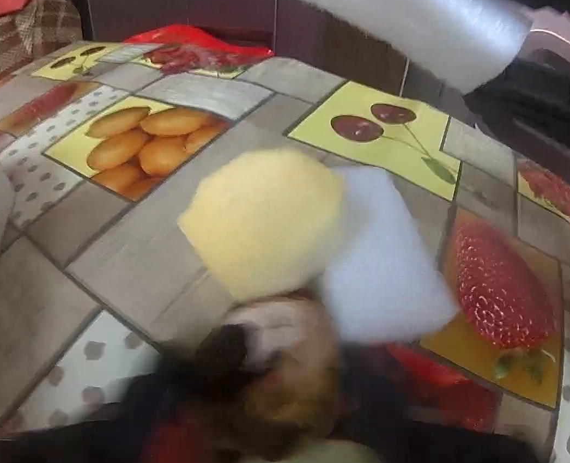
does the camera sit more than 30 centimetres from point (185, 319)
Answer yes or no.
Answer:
no
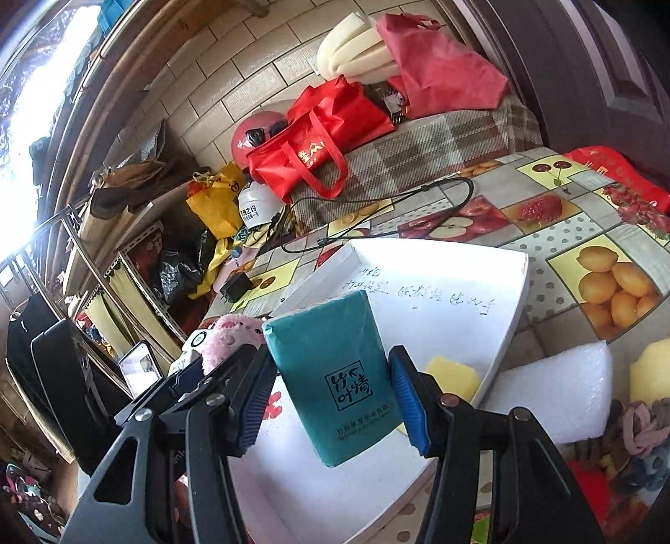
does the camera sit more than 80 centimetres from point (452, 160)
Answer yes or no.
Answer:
no
